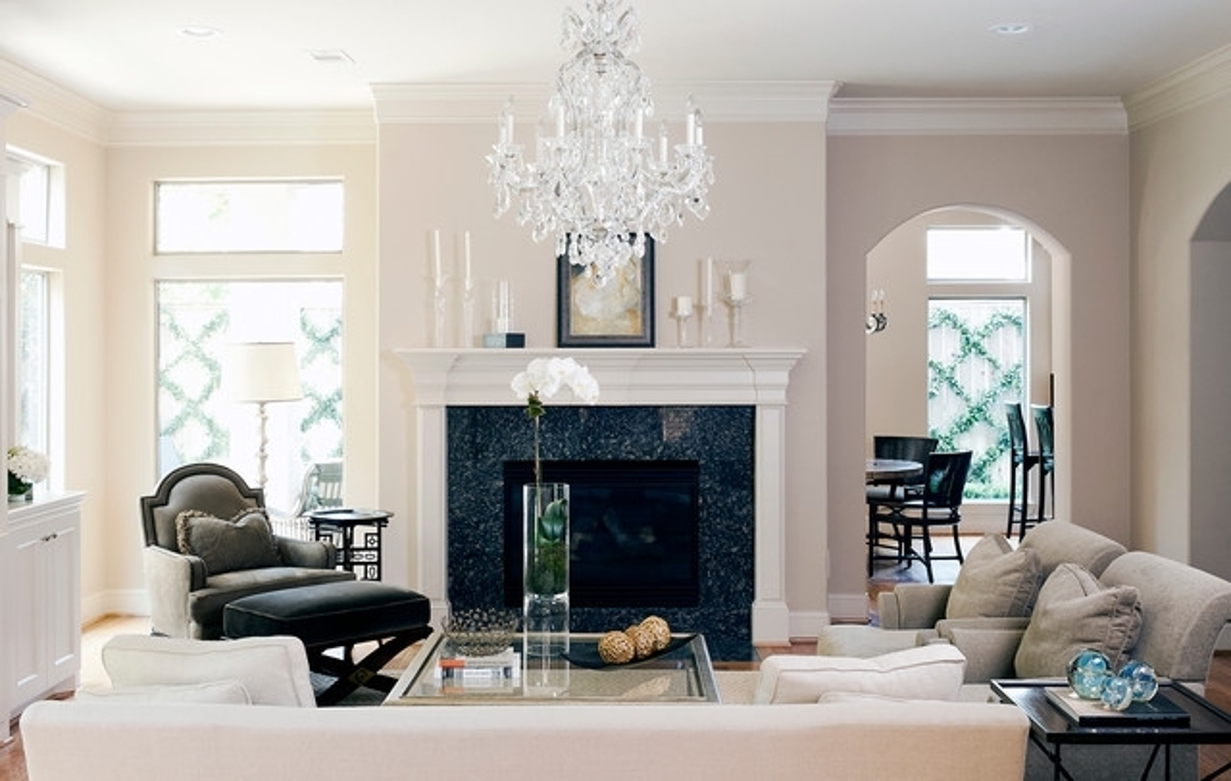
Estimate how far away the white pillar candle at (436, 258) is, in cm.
666.8
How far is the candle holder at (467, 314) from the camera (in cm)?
667.2
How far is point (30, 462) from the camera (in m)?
5.270
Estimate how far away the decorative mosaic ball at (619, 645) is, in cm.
443.8
